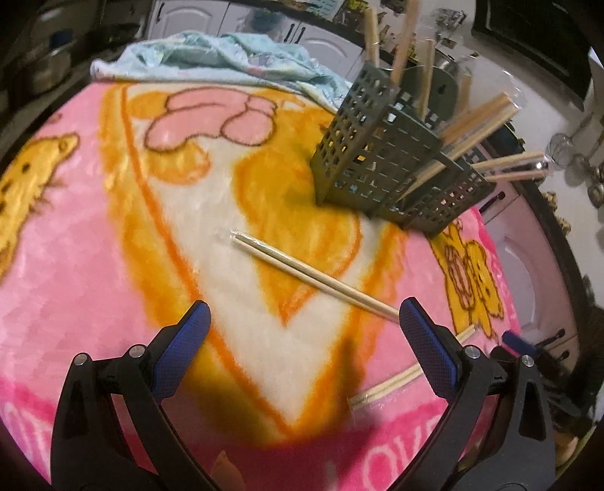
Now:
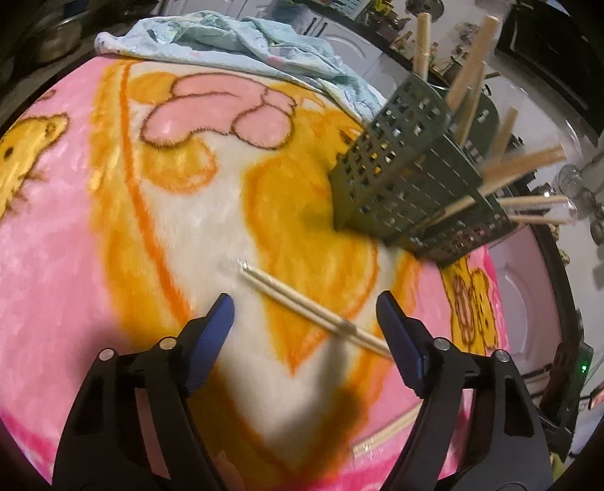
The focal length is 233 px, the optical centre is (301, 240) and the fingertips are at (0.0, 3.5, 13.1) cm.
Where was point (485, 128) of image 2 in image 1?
[447, 100]
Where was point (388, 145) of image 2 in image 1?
[351, 125]
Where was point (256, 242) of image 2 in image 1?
[247, 218]
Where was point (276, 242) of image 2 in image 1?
[264, 217]
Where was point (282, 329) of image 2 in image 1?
[272, 286]
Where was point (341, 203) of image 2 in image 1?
[320, 182]
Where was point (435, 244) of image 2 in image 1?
[416, 212]
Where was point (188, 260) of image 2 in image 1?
[191, 234]
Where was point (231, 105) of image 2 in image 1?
[219, 113]
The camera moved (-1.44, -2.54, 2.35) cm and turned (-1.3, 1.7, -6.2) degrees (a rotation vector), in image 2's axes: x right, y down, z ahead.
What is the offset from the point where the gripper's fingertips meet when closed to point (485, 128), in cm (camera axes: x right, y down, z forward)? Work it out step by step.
In image 1: (447, 100)
Lens distortion: too large to triangulate
Depth ≈ 15.5 cm
Right of the camera ≈ 18.1 cm
Down from the camera ≈ -11.0 cm
From the fingertips = (right, down, depth) - fingertips = (18.1, -11.0, 15.5) - (0.0, 3.5, 13.1) = (18.1, -14.5, 2.4) cm
Would closing now pinch that exact spot? no
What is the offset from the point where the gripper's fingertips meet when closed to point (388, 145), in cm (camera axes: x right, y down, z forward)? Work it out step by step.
In image 1: (351, 125)
Lens distortion: too large to triangulate
Depth ≈ 14.4 cm
Right of the camera ≈ 6.0 cm
Down from the camera ≈ -6.6 cm
From the fingertips = (right, down, depth) - fingertips = (6.0, -6.6, 14.4) - (0.0, 3.5, 13.1) = (6.0, -10.1, 1.3) cm
Would closing now pinch that exact spot? no
